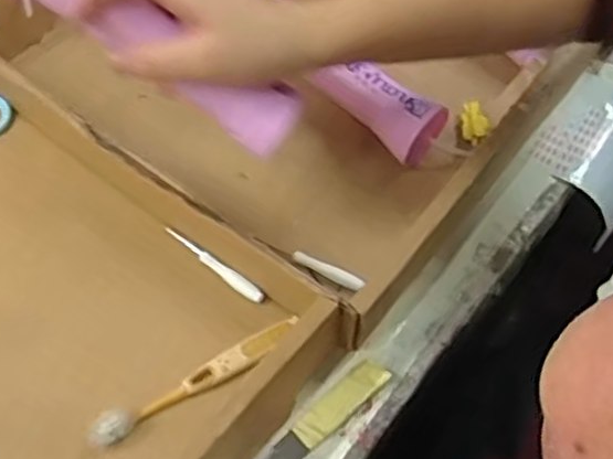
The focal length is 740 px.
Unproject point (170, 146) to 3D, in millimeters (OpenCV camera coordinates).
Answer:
(-99, -61, 542)

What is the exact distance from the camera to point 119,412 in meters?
0.430

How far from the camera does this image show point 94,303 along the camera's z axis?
48.1 centimetres

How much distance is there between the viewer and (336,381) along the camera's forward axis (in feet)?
1.513

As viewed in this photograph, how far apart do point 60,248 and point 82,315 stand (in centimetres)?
5.4

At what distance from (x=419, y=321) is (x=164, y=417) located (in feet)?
0.562

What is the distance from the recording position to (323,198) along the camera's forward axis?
1.736ft

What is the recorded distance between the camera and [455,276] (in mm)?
501

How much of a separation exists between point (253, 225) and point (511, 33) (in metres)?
0.211

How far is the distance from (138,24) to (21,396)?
23.3 centimetres

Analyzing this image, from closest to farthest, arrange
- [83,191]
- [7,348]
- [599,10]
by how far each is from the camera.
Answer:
[599,10] → [7,348] → [83,191]

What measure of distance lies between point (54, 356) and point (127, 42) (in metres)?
0.199

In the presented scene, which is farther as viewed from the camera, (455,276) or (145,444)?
(455,276)

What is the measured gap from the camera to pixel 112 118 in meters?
0.540

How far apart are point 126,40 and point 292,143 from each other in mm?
170

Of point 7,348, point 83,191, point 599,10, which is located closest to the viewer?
point 599,10

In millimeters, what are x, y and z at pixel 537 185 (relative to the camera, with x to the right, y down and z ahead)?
(168, -32, 540)

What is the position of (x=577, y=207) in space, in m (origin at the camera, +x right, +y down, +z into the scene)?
(0.211, -0.017, 0.579)

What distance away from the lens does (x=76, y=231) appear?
20.07 inches

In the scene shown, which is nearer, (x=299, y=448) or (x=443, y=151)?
(x=299, y=448)

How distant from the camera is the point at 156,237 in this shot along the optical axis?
0.504 m

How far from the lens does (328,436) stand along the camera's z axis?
0.439 m

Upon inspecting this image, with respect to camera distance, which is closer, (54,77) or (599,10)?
(599,10)
